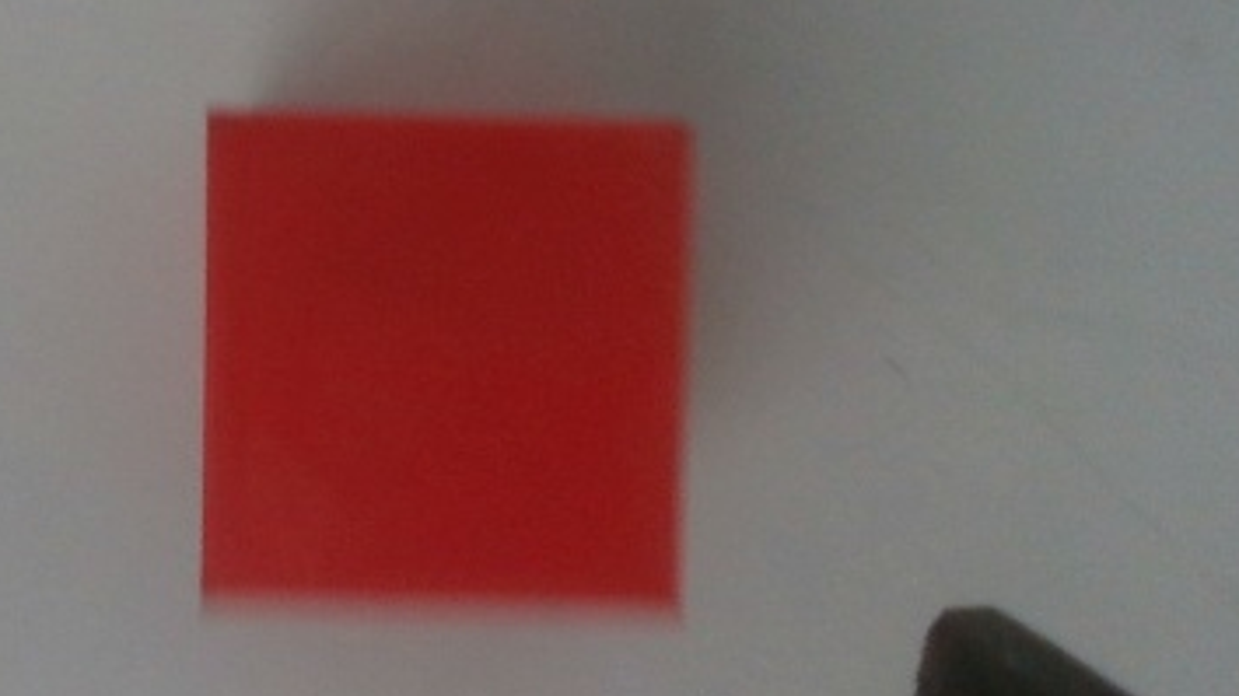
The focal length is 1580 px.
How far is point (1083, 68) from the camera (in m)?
0.211
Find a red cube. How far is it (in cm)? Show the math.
Pixel: (449, 250)
Endpoints: (437, 598), (449, 115)
Size in pixels = √((449 - 437)² + (598 - 115)²) = 483 px
True size ≈ 4.9 cm
Distance = focal length × true size / size in pixels = 1580 × 4.9 / 483 = 16.0 cm
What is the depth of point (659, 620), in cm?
21.5
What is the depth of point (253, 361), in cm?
16.0
